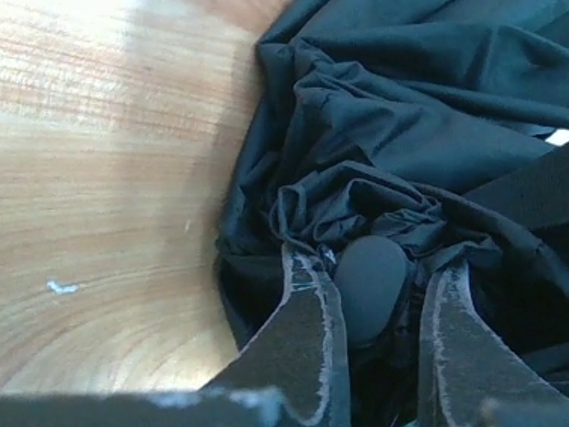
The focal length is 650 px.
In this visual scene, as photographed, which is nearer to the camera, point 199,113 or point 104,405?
point 104,405

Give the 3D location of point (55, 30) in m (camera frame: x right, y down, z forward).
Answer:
(-0.037, -0.030, 0.112)

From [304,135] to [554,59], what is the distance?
8.3cm

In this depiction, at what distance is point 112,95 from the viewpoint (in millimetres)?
126

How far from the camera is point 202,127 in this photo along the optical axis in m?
0.154

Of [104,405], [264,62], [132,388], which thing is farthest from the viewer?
[264,62]

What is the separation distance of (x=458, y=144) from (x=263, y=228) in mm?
54

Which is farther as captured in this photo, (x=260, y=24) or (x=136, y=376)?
(x=260, y=24)

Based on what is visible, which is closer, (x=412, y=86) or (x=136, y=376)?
(x=136, y=376)

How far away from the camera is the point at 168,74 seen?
14.0 centimetres

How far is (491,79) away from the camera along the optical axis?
0.181m

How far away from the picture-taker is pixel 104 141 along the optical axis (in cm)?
12.6

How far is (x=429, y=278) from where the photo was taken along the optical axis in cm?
12.1

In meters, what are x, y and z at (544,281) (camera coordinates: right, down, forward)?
(0.056, 0.015, 0.135)

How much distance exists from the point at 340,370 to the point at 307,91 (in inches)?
3.54

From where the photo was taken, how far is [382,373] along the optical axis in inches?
5.09

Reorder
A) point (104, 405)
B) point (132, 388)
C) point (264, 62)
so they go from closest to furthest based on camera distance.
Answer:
point (104, 405) → point (132, 388) → point (264, 62)

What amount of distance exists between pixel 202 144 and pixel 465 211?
62 millimetres

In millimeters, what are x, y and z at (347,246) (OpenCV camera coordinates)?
(13, 7, 135)

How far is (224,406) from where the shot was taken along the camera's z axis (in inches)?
1.48

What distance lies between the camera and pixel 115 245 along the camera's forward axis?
13.4 cm
